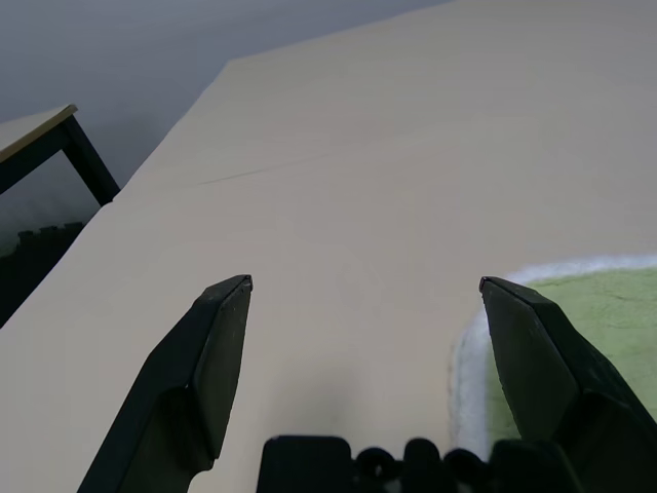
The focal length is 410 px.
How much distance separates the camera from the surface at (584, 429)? 0.075m.
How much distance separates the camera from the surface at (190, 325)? 0.090m.
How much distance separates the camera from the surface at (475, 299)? 0.212m.
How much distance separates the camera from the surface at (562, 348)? 0.082m.
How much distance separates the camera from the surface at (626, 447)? 0.068m.
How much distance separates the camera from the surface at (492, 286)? 0.113m.
